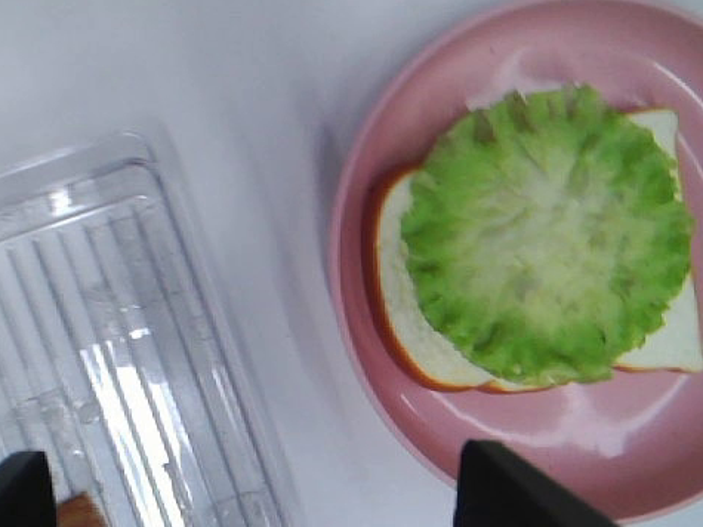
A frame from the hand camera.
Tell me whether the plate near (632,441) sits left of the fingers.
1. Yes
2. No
2

